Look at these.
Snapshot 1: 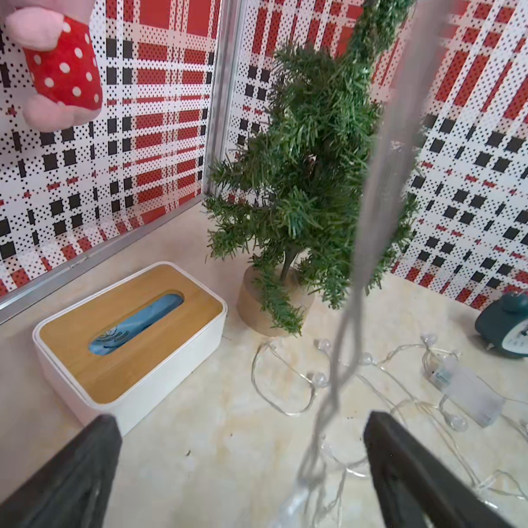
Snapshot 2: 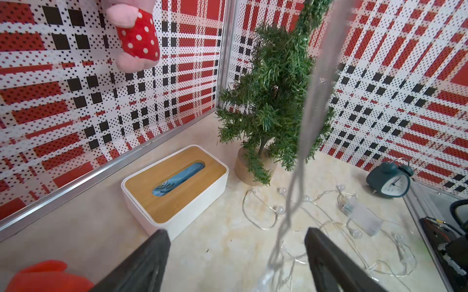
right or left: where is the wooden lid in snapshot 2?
Left.
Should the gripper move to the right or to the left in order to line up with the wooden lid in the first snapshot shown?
Left.
